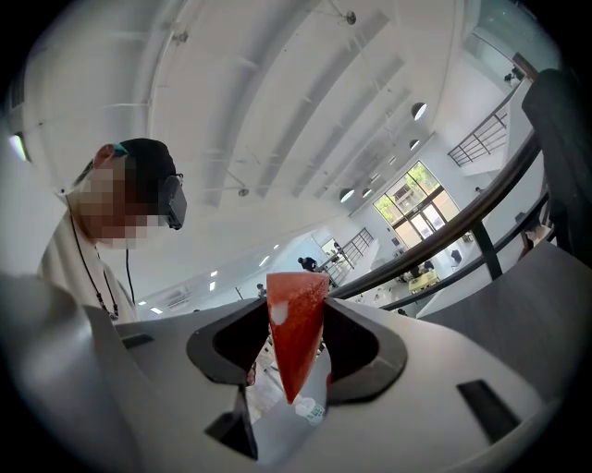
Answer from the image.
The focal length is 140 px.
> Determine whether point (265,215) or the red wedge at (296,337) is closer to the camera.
Closer: the red wedge at (296,337)
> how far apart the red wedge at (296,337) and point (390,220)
Around 7.02 meters.
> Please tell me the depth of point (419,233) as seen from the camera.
Approximately 4.89 meters.
